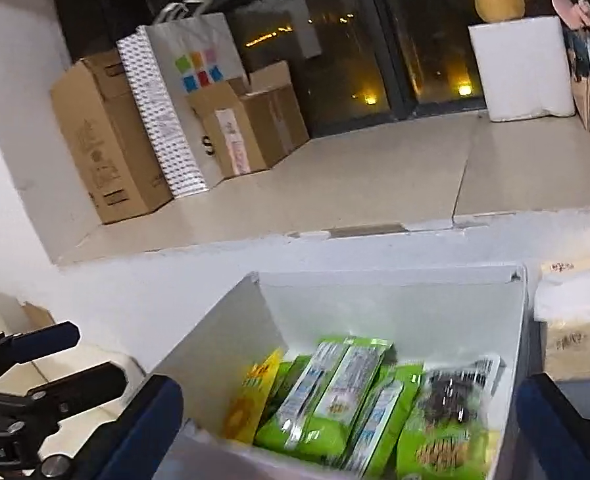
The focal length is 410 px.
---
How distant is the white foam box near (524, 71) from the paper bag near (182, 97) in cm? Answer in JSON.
{"value_cm": 68.0}

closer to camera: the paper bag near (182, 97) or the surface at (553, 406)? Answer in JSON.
{"value": "surface at (553, 406)"}

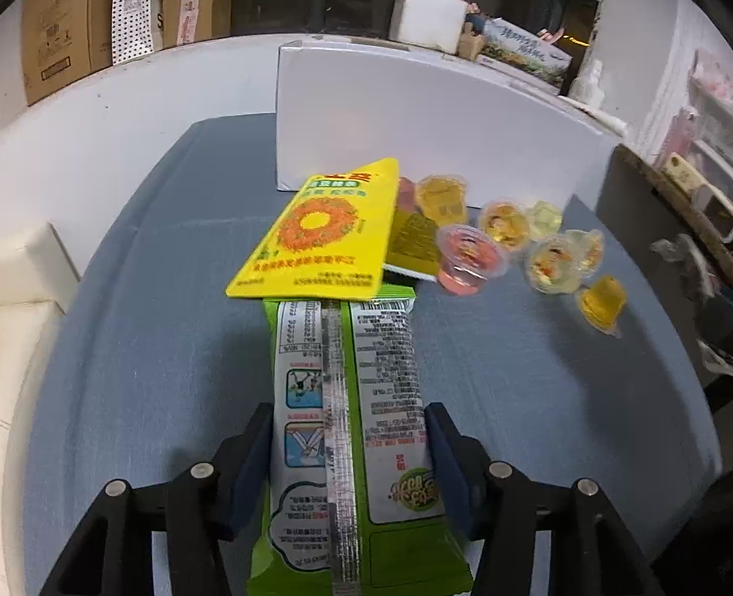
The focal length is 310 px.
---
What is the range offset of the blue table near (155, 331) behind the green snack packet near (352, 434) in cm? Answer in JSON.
{"value_cm": 4.6}

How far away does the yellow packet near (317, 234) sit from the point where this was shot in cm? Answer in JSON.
{"value_cm": 16.8}

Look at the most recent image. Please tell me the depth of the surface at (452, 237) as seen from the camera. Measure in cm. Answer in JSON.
{"value_cm": 18.3}

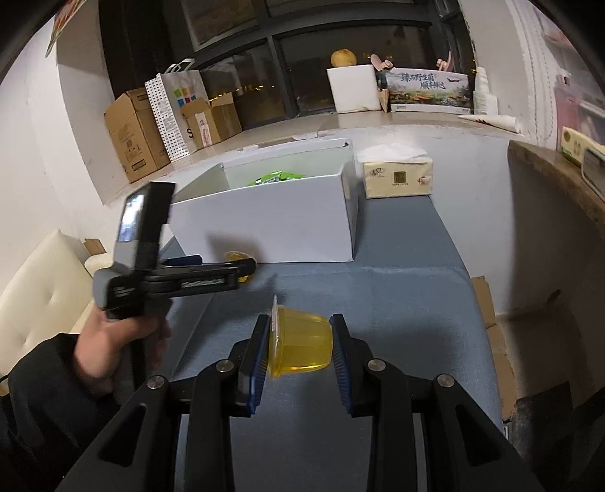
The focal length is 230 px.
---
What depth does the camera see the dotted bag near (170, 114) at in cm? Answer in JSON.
{"value_cm": 67.3}

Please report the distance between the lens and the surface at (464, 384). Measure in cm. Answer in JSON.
{"value_cm": 14.3}

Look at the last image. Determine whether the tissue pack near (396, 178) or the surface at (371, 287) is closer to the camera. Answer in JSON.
{"value": "surface at (371, 287)"}

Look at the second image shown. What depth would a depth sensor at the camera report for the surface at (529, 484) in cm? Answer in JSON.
{"value_cm": 6.2}

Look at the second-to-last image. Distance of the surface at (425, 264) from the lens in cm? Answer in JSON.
{"value_cm": 16.1}

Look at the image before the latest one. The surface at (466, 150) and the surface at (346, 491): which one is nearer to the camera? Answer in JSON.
{"value": "surface at (346, 491)"}

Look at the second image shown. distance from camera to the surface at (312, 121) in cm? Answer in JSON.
{"value_cm": 19.9}

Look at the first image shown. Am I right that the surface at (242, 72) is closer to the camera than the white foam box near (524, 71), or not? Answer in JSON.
{"value": false}

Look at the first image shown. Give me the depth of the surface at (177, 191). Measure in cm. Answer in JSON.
{"value_cm": 91.2}

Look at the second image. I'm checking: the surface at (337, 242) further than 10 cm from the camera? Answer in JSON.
{"value": true}

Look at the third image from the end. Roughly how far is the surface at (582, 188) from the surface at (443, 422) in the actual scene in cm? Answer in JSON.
{"value_cm": 27.5}

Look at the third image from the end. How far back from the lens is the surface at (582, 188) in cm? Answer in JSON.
{"value_cm": 33.9}

